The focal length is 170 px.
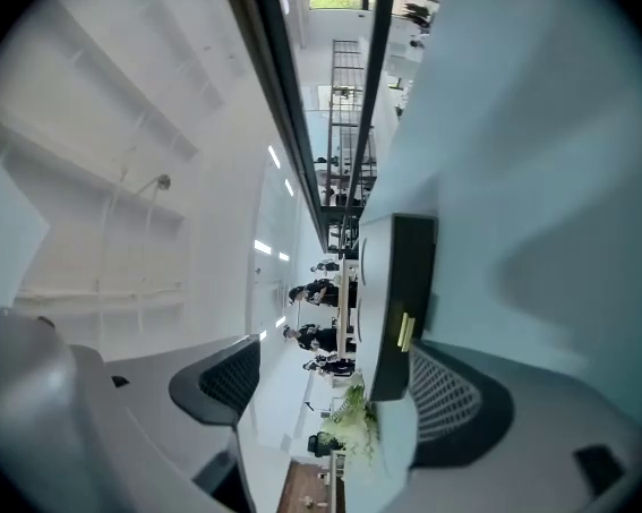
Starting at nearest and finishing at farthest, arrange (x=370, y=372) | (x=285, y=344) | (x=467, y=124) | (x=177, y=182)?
(x=467, y=124), (x=370, y=372), (x=177, y=182), (x=285, y=344)

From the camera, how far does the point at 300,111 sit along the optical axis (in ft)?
1.120

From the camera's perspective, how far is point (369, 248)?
0.242m

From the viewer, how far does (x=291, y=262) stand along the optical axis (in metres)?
5.768

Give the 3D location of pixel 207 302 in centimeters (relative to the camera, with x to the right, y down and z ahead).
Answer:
(-182.3, 73.7, 244.5)

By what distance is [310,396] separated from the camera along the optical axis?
13.861ft

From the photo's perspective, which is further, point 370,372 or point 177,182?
point 177,182

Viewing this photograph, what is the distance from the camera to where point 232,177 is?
264.2 centimetres

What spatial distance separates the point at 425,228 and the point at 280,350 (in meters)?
6.302

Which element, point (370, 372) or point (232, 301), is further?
point (232, 301)

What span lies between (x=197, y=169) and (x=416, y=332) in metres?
4.053

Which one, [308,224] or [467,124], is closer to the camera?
[467,124]

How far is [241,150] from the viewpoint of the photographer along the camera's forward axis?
106.31 inches

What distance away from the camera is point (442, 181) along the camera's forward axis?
13.5cm

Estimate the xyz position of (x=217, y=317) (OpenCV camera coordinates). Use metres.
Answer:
(-1.640, 0.962, 2.425)

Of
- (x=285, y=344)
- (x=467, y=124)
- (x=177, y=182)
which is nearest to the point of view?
(x=467, y=124)

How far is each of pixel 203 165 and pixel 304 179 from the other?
131.05 inches

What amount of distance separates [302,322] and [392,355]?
178.02 inches

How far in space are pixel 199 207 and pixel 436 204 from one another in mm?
3416

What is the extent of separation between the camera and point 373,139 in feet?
9.897

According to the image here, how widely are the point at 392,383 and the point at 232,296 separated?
9.000ft

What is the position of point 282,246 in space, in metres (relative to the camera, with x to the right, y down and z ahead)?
(-1.268, -0.337, 5.585)

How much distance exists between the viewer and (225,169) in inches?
105.07
